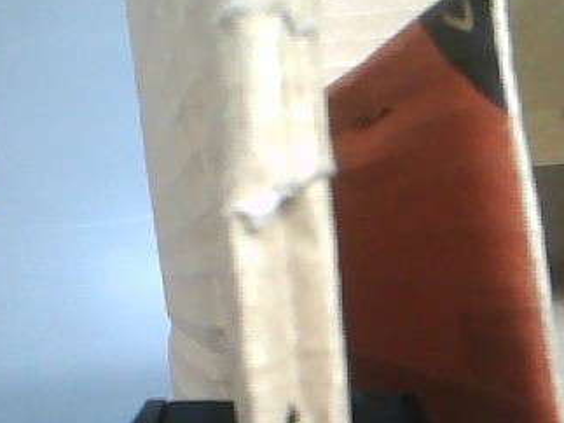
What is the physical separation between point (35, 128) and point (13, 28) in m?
0.159

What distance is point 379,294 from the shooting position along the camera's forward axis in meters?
0.191

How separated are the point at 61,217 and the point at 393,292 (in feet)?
3.248

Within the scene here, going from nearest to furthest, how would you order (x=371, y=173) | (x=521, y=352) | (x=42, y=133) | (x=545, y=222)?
(x=521, y=352) → (x=371, y=173) → (x=545, y=222) → (x=42, y=133)

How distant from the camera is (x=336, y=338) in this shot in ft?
0.298

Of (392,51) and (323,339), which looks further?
(392,51)

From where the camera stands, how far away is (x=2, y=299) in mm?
1085

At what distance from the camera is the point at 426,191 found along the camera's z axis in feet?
0.511

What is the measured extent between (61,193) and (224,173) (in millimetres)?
1075

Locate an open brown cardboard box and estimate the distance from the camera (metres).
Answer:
(224, 86), 0.096 metres

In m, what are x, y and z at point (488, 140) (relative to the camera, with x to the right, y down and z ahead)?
(0.032, -0.011, 0.136)

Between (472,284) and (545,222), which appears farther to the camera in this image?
(545,222)

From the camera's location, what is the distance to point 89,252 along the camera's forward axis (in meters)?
1.113

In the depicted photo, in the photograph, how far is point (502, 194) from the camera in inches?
5.24

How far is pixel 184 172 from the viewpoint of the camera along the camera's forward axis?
0.484 ft

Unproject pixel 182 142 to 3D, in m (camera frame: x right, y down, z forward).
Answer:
(-0.017, -0.012, 0.144)

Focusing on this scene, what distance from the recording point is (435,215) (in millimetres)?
152

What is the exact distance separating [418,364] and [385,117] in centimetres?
5.0
